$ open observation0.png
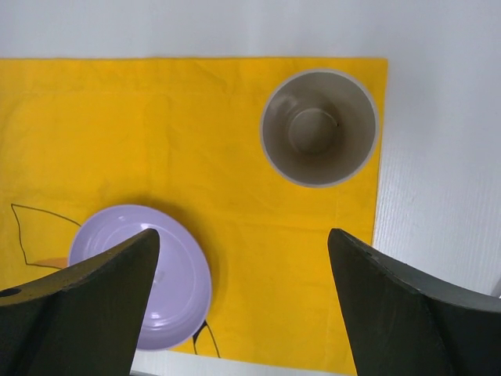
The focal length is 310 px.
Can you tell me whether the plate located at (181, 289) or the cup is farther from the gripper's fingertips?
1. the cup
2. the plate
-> 2
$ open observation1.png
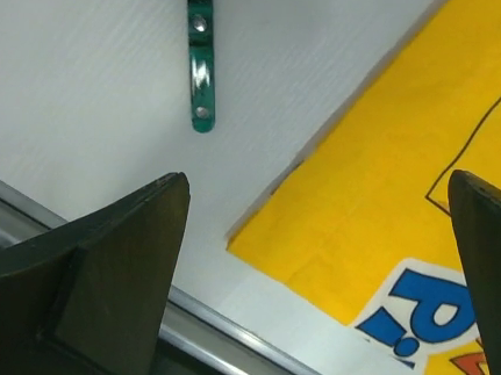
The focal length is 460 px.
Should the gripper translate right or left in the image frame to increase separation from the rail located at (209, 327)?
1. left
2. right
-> 2
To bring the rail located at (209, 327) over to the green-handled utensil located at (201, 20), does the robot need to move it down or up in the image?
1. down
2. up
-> 2
